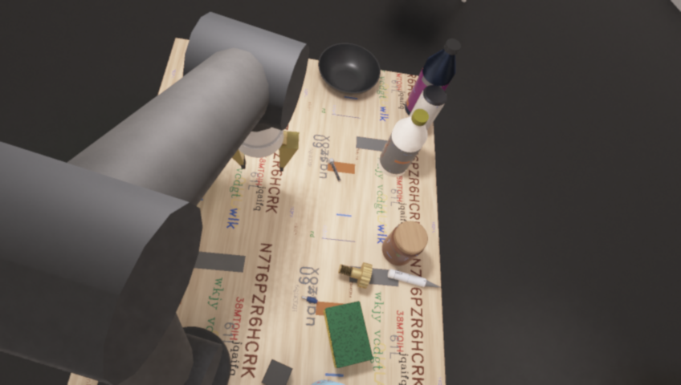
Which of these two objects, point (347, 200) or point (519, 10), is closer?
point (347, 200)

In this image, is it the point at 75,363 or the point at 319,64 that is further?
the point at 319,64

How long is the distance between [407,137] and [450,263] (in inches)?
35.46

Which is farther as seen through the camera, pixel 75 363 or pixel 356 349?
pixel 356 349

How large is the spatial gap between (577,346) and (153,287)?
1.660m

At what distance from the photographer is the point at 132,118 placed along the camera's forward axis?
0.286m

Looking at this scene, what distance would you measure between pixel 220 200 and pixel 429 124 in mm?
480

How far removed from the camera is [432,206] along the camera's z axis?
2.808ft

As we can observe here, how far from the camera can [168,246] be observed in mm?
215

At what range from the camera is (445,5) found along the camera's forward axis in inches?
82.20

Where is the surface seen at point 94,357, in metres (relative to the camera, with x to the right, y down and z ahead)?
(-0.114, 0.076, 0.180)

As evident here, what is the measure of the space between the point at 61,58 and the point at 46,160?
5.812ft

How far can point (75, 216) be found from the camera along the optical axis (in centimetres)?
18.7

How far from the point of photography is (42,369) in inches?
45.83

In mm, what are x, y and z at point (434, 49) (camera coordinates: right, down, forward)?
(471, -716, 1945)

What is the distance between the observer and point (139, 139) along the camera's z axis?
0.260 m

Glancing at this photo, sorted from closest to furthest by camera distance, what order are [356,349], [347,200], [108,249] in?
[108,249], [356,349], [347,200]

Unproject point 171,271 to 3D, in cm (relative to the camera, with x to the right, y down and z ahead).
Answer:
(-10.1, 4.7, 23.4)

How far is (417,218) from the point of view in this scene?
0.838 m

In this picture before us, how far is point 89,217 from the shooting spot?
7.43 inches

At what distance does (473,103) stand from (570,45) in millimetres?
775

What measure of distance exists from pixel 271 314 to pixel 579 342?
1303 mm

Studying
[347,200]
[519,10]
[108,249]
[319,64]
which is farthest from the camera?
[519,10]
